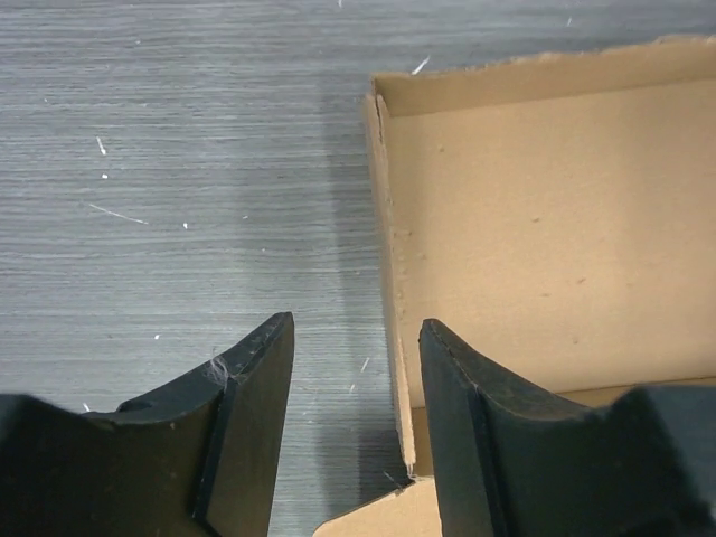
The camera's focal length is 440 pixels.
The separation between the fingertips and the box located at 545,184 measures 16.5 cm.
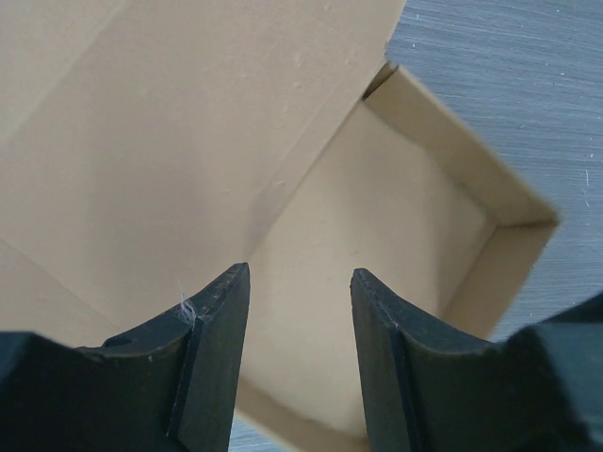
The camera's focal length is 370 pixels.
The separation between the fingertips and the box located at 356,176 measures 18.6 cm.
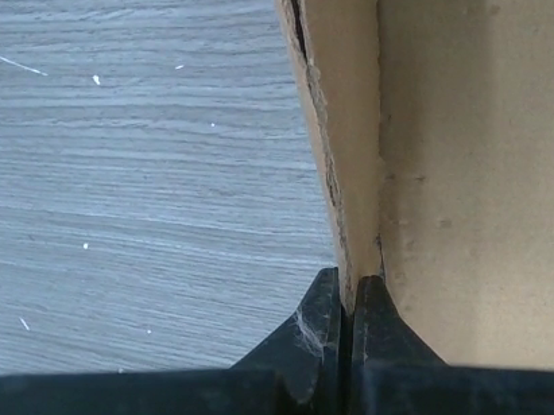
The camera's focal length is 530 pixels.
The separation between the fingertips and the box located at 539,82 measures 7.7 cm.
